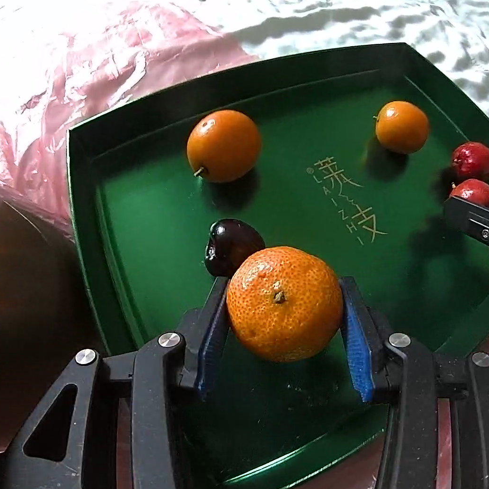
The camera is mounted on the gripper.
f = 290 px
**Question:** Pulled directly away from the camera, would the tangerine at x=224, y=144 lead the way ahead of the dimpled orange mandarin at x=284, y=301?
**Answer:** Yes.

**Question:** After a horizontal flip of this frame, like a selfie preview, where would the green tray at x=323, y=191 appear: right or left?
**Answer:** Left.

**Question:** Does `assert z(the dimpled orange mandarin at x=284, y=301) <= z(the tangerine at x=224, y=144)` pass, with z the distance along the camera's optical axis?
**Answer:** Yes.

